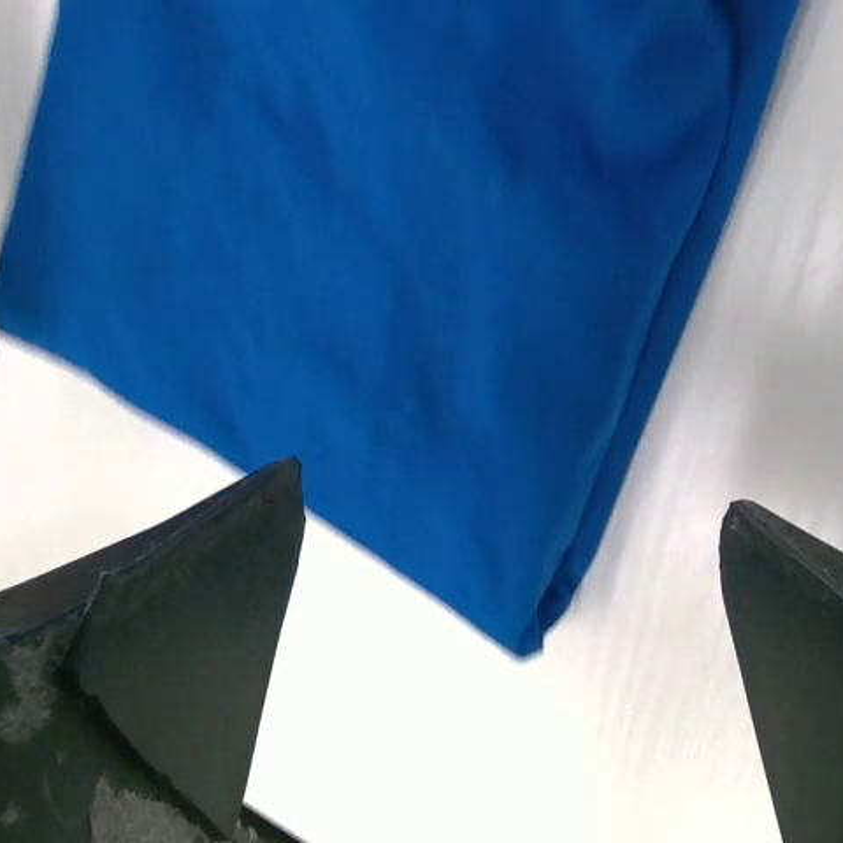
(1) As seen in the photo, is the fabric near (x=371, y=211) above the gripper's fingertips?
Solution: Yes.
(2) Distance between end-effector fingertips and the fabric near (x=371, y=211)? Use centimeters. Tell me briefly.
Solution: My estimate: 11.8 centimetres.
